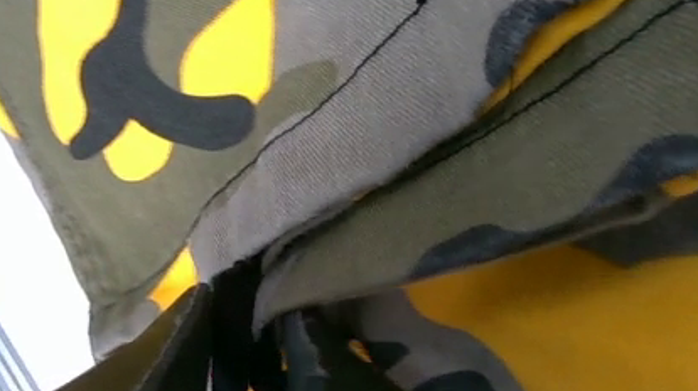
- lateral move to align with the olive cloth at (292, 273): right: 1.0 cm
